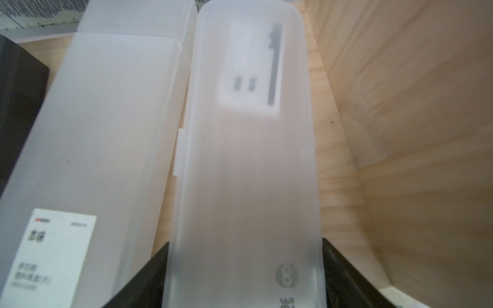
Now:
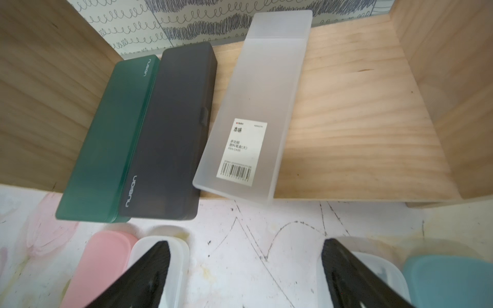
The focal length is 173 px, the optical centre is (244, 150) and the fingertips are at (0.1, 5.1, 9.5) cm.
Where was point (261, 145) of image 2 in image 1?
[79, 270]
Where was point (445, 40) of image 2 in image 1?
[370, 53]
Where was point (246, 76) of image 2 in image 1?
[69, 112]
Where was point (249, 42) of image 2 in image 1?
[81, 41]
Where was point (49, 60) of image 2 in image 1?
out of view
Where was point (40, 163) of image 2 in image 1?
out of view
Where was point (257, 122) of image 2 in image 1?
[77, 216]
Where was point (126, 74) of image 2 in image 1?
out of view
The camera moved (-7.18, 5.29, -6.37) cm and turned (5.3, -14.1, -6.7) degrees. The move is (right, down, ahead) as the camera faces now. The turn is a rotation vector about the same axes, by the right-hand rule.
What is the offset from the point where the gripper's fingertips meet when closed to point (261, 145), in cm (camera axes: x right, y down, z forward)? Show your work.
Same point in image 1: (79, 270)
Lens distortion: small
Without the rotation = (79, 270) rotated by (-5.3, 14.1, 6.7) degrees = (128, 254)
Shift in x = 128 - 261 = -133 px
Pixels from centre = 128 - 244 = -116 px
Depth = (focal length * move right - pixels from centre * move ahead) / shift = (173 * (-7.18) - (-116) * (-6.37)) / (-133) = (-1242.14 - 738.92) / (-133) = -1981.06 / (-133) = 14.9 cm
Right of the camera = (x - centre x) * depth / focal length = (261 - 244) * 14.9 / 173 = 1.5 cm
Down from the camera = (y - centre y) * depth / focal length = (145 - 150) * 14.9 / 173 = -0.4 cm
Offset = (right, down, depth) - fingertips = (1.5, -0.4, 14.9) - (0.1, 5.1, 9.5) = (1.4, -5.5, 5.4) cm
Would closing now pinch that exact spot? no
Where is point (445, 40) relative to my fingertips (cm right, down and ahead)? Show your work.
Same point in image 1: (370, 53)
Lens distortion: small
Without the rotation = (370, 53) rotated by (-5.3, 14.1, 6.7) degrees = (455, 72)
Shift in y = 72 - 40 = 32 px
Pixels from centre = 72 - 150 = -78 px
Depth = (focal length * move down - pixels from centre * move ahead) / shift = (173 * 5.29 - (-78) * (-6.37)) / 32 = (915.17 - 496.86) / 32 = 418.31 / 32 = 13.1 cm
Right of the camera ~ 15.4 cm
Down from the camera ~ -7.8 cm
Offset = (right, down, depth) - fingertips = (15.4, -7.8, 13.1) - (0.1, 5.1, 9.5) = (15.3, -12.9, 3.6) cm
Would closing now pinch that exact spot? no
